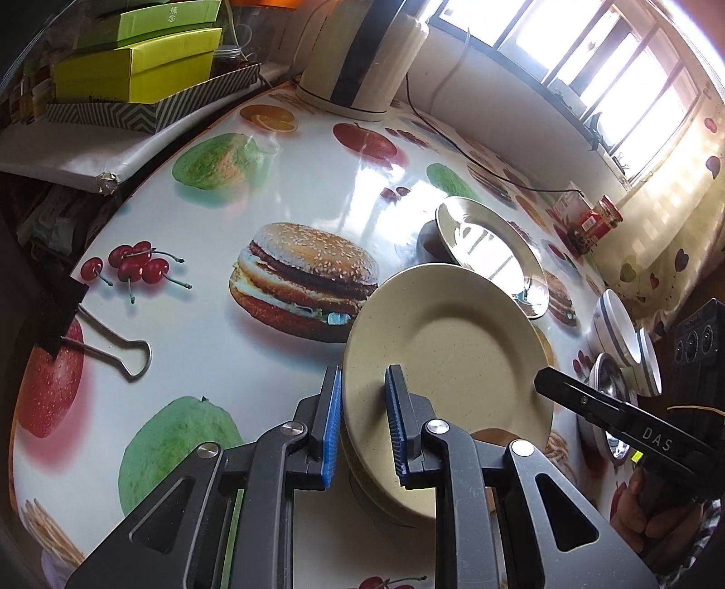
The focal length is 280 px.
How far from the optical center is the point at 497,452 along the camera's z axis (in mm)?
66

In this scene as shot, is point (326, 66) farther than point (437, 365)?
Yes

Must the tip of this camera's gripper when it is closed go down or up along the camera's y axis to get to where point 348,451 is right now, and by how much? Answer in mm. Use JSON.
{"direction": "down", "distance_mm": 32}

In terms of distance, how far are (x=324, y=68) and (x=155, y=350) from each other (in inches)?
14.65

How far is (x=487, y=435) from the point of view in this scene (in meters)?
0.14

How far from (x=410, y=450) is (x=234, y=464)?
52mm

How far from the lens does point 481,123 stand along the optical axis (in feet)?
1.61

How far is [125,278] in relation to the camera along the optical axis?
12.3 centimetres

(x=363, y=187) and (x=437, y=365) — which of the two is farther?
(x=363, y=187)

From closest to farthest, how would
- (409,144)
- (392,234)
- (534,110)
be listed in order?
(392,234) < (409,144) < (534,110)

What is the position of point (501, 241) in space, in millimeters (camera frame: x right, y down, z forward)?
(157, -69, 276)

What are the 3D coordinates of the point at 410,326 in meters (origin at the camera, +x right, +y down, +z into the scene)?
(0.027, 0.012, 0.149)

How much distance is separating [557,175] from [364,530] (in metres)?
0.81

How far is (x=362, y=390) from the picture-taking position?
119mm

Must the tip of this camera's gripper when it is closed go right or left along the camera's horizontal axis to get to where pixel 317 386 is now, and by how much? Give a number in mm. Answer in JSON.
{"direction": "left", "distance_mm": 22}

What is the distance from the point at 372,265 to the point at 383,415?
111mm

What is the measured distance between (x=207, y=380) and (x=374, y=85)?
14.91 inches

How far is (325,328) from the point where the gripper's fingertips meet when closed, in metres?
0.04

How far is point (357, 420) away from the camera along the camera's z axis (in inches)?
4.40

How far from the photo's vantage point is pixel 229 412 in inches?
4.65

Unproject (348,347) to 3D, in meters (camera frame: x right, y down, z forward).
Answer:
(-0.005, 0.020, 0.124)

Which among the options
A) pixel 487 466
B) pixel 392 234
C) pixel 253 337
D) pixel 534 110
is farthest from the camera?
pixel 534 110

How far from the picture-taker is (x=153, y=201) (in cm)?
15.3

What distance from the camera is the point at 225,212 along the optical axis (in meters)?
0.17

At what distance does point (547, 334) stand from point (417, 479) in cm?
25.8

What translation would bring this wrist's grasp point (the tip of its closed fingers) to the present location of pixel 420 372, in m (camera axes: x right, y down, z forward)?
(0.032, 0.002, 0.013)

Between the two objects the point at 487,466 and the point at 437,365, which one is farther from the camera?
the point at 437,365
